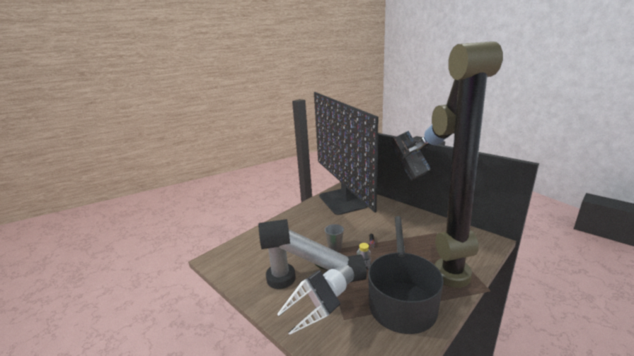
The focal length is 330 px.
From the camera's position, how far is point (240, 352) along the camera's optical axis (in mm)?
1834

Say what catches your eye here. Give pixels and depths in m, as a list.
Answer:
- box [412, 159]: 1.189 m
- monitor [347, 153]: 1.376 m
- cup [335, 239]: 1.163 m
- pot [404, 285]: 1.019 m

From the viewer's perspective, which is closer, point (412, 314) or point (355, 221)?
point (412, 314)

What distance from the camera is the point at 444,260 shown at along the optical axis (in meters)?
1.023

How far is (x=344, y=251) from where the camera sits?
1198 millimetres

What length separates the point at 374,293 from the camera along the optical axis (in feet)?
2.873

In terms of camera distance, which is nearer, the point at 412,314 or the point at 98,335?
the point at 412,314

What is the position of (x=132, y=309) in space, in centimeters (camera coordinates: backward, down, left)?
(-217.7, 87.4, 122.7)

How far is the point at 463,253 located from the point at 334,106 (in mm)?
782

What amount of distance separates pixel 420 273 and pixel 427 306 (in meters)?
0.167

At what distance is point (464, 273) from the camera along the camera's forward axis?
1.011 metres

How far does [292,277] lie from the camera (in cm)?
105.0

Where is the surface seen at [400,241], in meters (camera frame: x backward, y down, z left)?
(-1.031, 0.200, -0.264)

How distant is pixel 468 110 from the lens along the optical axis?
82.5cm

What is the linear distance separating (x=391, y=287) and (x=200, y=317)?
154.0 cm

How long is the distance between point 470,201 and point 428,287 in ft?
0.929

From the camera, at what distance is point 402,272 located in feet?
3.337

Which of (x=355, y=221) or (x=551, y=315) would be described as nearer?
(x=355, y=221)
